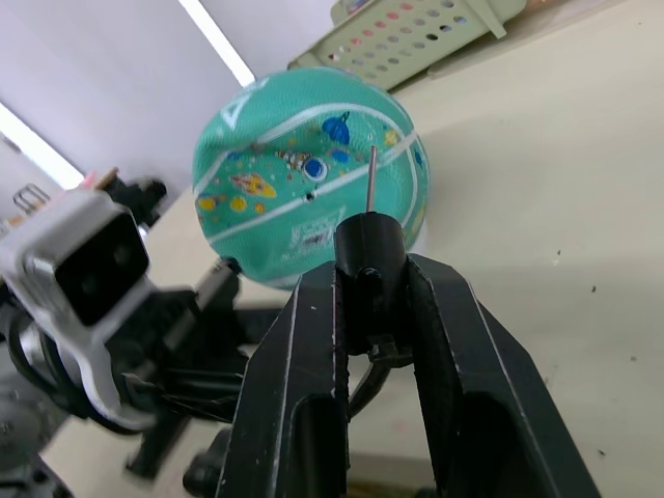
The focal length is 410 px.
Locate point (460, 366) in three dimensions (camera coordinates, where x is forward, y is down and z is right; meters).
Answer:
(0.061, 0.019, 0.019)

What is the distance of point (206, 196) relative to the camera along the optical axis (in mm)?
293

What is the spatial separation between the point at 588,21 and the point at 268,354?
496 mm

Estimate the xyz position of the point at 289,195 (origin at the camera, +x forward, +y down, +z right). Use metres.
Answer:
(0.286, -0.034, -0.029)

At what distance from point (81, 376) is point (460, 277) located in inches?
7.15

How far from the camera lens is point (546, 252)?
23.9 cm

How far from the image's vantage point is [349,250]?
9.4 centimetres

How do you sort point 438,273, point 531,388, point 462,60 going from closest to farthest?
point 531,388
point 438,273
point 462,60

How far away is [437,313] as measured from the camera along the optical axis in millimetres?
70

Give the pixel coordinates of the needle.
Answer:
(372, 180)

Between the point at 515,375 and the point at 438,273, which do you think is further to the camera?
the point at 438,273

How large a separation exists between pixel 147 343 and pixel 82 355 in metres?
0.025

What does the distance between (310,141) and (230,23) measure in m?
0.876

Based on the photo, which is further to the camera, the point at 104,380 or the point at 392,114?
the point at 392,114

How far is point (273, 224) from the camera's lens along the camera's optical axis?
0.967 feet

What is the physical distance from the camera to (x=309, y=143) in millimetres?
254

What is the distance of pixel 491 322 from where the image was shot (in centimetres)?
6.9

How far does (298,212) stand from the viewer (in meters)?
0.286
